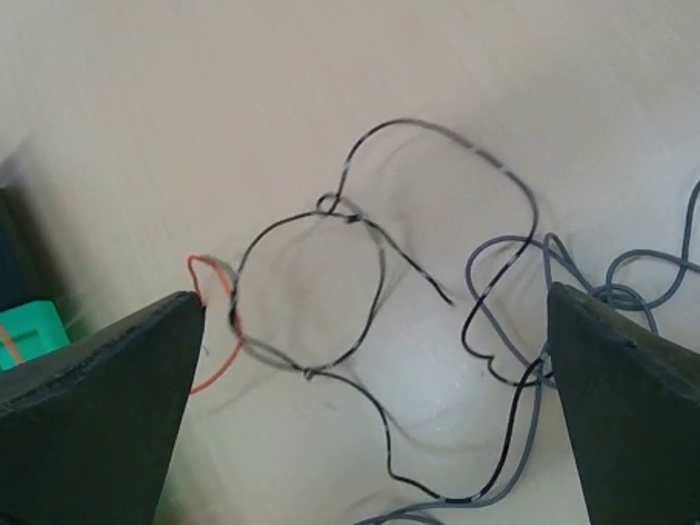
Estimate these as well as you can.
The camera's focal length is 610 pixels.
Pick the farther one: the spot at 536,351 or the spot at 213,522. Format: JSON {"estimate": "spot at 213,522"}
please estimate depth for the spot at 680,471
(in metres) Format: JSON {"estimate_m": 0.079}
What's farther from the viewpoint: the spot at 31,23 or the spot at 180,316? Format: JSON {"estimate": "spot at 31,23"}
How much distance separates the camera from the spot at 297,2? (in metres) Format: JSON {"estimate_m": 0.280}
